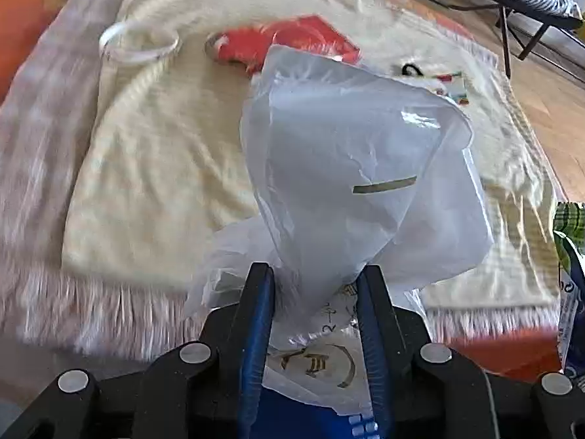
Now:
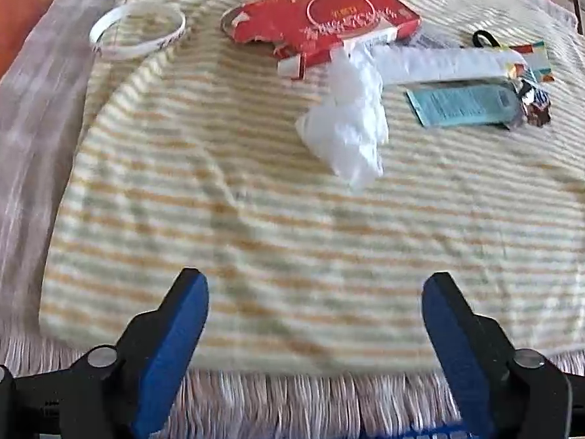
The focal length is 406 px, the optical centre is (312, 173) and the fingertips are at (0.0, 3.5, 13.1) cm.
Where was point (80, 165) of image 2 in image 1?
[98, 139]
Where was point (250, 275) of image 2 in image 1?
[232, 227]
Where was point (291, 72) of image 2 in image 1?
[261, 85]
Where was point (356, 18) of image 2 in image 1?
[311, 48]
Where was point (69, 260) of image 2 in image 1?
[89, 210]
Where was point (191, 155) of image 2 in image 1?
[185, 138]
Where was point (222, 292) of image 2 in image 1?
[210, 239]
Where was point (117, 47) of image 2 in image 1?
[121, 55]
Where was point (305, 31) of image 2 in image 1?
[272, 55]
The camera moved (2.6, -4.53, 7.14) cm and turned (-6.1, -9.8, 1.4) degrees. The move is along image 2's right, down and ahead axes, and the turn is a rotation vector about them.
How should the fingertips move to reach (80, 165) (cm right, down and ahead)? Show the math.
Same point in image 1: (98, 139)
Lens distortion: noticeable, but triangulation still works here
With the camera's turn undone = (98, 139) rotated by (6.1, 9.8, -1.4) degrees = (177, 103)
Parallax in x = 177 − 80 = 97 px
Pixels from centre = 177 − 312 = -135 px
Depth = (focal length × move right − pixels from centre × move ahead) ÷ parallax = (406 × 2.6 − (-135) × 7.14) ÷ 97 = (1055.6 − (-963.9)) ÷ 97 = 2019.5 ÷ 97 = 20.8 cm
Right of the camera ≈ -13.5 cm
Down from the camera ≈ -0.5 cm
From the fingertips = (right, down, depth) − fingertips = (-13.5, -0.5, 20.8) − (0.0, 3.5, 13.1) = (-13.5, -4.0, 7.7) cm
Would the fingertips close on that exact spot? no
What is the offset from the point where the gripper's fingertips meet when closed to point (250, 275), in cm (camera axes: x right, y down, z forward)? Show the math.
Same point in image 1: (232, 227)
Lens distortion: small
With the camera's turn undone = (232, 227) rotated by (6.1, 9.8, -1.4) degrees = (304, 184)
Parallax in y = 184 − 275 = -91 px
Pixels from centre = 184 − 173 = 11 px
Depth = (focal length × move down − pixels from centre × move ahead) ÷ parallax = (406 × (-4.53) − 11 × 7.14) ÷ (-91) = (-1839.18 − 78.54) ÷ (-91) = -1917.72 ÷ (-91) = 21.1 cm
Right of the camera ≈ -3.3 cm
Down from the camera ≈ 5.5 cm
From the fingertips = (right, down, depth) − fingertips = (-3.3, 5.5, 21.1) − (0.0, 3.5, 13.1) = (-3.3, 2.0, 8.0) cm
Would the fingertips close on that exact spot? no
